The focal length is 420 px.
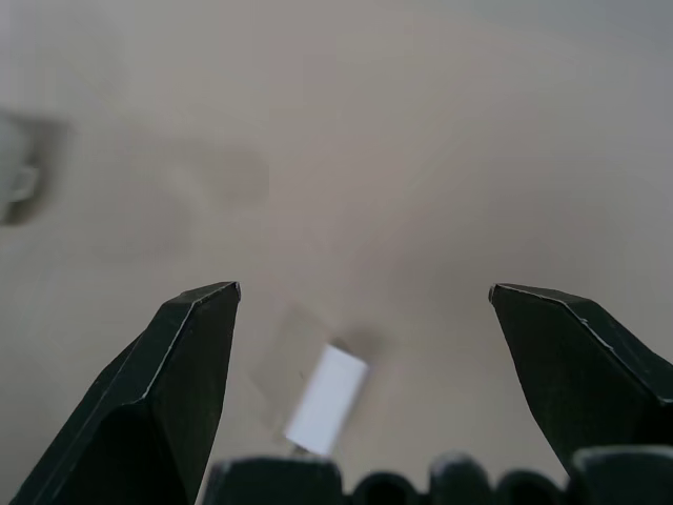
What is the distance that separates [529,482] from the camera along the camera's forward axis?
2.16 inches

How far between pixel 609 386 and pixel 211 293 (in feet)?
0.239

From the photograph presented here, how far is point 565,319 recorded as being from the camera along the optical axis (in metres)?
0.074

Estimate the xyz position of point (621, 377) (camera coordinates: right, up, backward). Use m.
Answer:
(0.044, -0.019, -0.062)

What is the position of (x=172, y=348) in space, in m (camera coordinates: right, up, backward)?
(-0.025, -0.015, -0.065)

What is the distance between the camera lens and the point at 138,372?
62mm

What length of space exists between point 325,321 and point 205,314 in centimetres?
15.5

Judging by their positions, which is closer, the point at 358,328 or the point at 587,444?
the point at 587,444

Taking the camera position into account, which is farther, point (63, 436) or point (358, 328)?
point (358, 328)

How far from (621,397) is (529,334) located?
0.084 ft

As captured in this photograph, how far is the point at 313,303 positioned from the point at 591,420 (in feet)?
0.572

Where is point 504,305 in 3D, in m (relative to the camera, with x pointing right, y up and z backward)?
(0.041, -0.013, -0.098)

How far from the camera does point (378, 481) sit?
0.057m

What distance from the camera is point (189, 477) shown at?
0.067 m

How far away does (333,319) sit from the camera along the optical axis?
0.758 feet

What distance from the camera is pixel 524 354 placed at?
0.089 metres

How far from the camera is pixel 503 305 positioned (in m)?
0.099

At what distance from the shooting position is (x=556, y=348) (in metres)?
0.077

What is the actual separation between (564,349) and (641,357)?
0.041 feet
